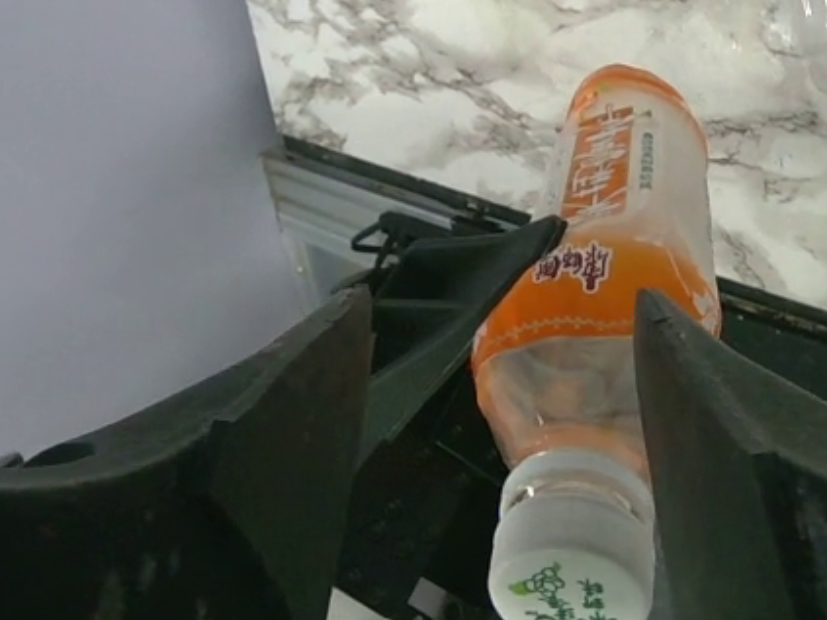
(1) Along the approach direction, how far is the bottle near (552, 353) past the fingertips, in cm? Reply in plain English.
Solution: Counting only the direction the gripper points, the bottle near (552, 353) is ahead of the jaw tips by 0.6cm.
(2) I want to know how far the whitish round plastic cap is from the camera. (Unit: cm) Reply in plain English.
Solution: The z-distance from the camera to the whitish round plastic cap is 13.2cm.
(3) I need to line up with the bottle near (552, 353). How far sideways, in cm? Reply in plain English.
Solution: Compared with the fingertips, the bottle near (552, 353) sits off to the side by 1.1cm right.
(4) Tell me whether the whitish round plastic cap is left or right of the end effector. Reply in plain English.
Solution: Relative to the end effector, the whitish round plastic cap falls on the right.
